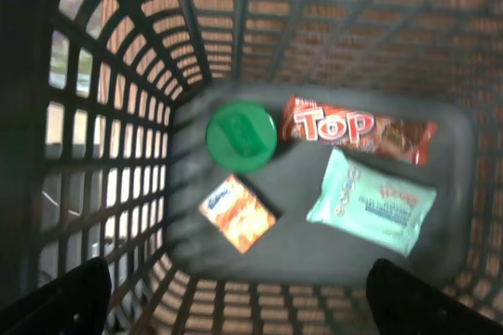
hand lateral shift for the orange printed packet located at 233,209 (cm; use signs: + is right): -0.4
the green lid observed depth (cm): 26.8
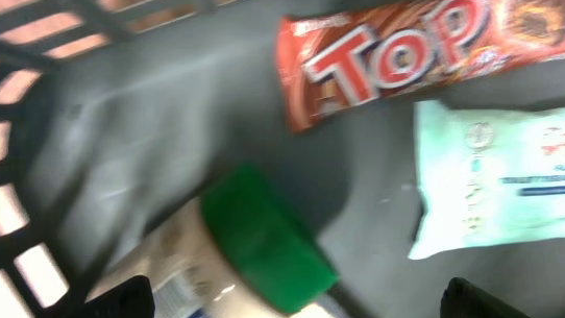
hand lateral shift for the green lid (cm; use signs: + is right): -1.0
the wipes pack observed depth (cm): 17.5
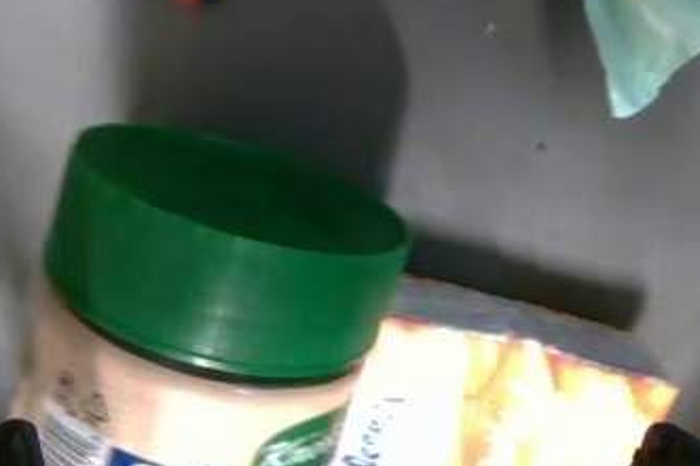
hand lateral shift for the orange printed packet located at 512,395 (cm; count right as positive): +4.1
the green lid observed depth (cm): 10.4
